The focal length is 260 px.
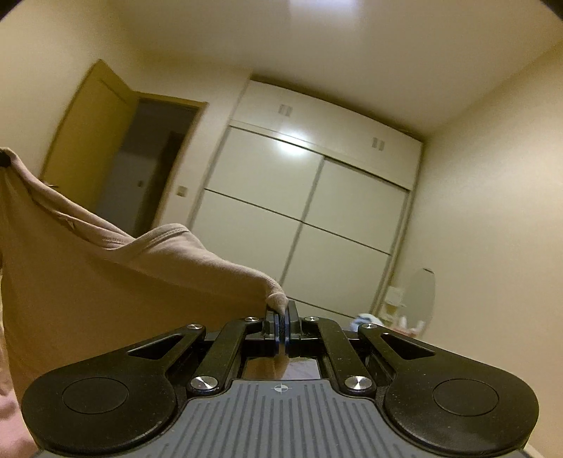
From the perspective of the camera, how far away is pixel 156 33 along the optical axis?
206.6 cm

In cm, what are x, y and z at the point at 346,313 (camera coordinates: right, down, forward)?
(61.7, 61.3, 225.1)

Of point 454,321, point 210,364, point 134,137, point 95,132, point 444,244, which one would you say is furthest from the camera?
point 134,137

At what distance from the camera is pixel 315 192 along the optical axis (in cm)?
230.0

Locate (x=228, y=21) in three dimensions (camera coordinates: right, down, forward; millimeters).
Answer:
(-456, -2097, 1800)

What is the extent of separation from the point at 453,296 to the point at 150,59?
3989 millimetres

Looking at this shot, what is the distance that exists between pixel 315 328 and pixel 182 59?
351.4 centimetres

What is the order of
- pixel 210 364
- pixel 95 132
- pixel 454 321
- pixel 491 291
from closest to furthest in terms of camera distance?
pixel 210 364 → pixel 491 291 → pixel 454 321 → pixel 95 132

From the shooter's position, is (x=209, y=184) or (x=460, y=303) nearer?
(x=460, y=303)

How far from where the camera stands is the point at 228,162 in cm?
236.9

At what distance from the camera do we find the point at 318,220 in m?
2.279

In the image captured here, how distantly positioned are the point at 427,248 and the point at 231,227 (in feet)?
5.316

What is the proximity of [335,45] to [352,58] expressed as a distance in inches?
7.73

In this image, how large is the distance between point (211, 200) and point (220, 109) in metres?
1.036

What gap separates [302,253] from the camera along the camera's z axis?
225.6 cm

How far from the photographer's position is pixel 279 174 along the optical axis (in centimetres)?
234.9

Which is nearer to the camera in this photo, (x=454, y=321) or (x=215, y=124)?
(x=454, y=321)

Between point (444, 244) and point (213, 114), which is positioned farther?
point (213, 114)

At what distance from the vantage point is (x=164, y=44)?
2268 millimetres

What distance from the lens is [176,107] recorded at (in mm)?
2706

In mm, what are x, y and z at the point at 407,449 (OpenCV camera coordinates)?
(25, 39, 34)

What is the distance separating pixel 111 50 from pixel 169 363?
10.884 feet

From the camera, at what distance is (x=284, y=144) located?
7.805ft
